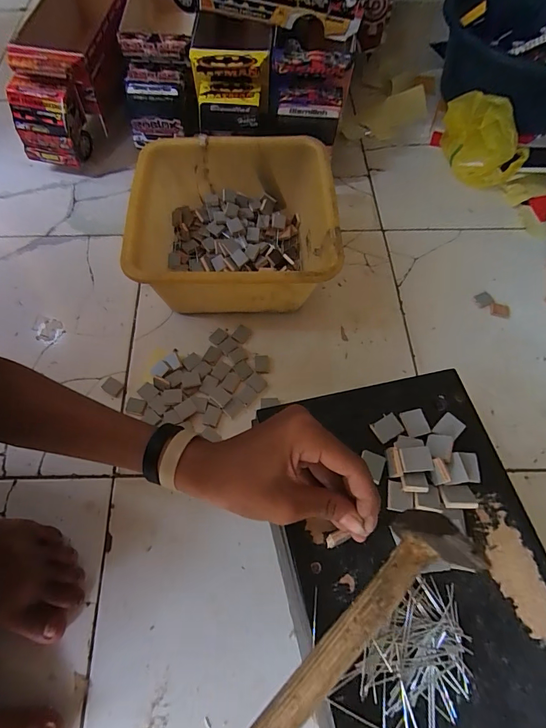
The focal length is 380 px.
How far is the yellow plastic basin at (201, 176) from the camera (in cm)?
55.8
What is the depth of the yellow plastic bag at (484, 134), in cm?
66.5
